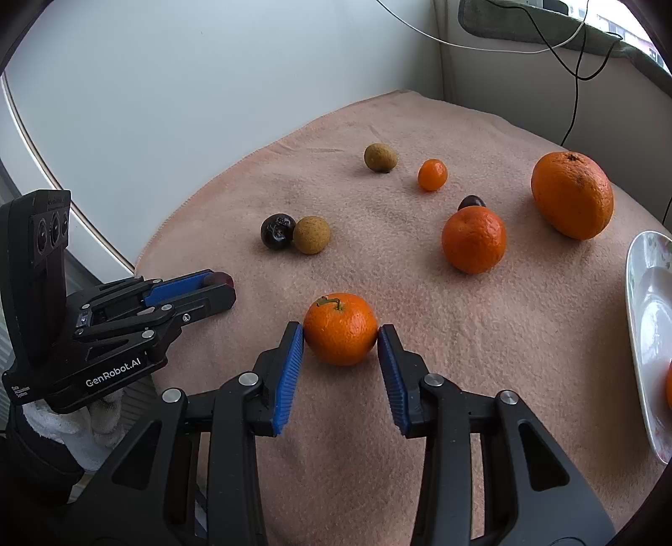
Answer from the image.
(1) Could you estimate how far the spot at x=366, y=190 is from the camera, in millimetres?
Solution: Approx. 209 mm.
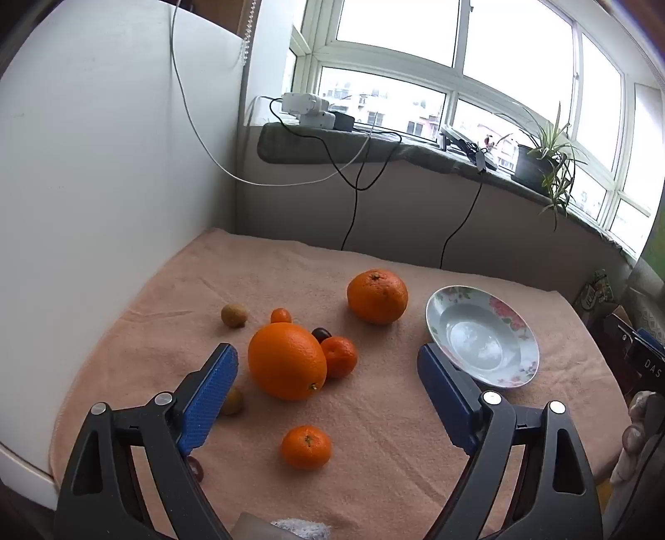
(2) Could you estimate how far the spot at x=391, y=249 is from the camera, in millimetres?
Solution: Approx. 573 mm.
